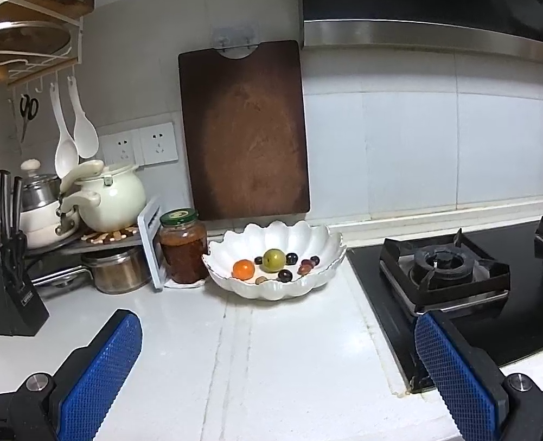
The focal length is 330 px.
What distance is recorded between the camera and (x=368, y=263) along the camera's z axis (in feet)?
2.247

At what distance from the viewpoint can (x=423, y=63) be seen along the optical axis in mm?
677

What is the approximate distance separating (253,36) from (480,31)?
512mm

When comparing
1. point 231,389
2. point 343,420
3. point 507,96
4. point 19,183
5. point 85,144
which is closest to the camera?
point 343,420

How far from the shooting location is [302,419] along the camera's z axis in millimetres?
348

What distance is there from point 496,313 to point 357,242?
39.8cm

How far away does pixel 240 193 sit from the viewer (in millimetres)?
757

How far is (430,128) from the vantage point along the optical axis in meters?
0.735

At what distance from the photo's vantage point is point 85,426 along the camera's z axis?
0.220ft

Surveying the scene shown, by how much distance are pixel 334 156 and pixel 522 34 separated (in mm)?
577

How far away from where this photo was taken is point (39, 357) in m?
0.459

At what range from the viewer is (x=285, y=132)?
27.99 inches

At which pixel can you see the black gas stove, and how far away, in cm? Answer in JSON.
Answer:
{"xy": [499, 282], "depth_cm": 47.6}

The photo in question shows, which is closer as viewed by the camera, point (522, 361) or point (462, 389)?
point (462, 389)

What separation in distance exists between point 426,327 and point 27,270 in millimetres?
900

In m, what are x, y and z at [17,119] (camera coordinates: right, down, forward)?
(-0.625, -0.244, 0.613)

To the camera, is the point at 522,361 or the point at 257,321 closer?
the point at 522,361

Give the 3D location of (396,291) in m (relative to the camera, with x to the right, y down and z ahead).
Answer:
(0.228, 0.131, 0.572)

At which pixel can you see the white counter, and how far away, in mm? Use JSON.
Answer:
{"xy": [293, 347], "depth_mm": 478}
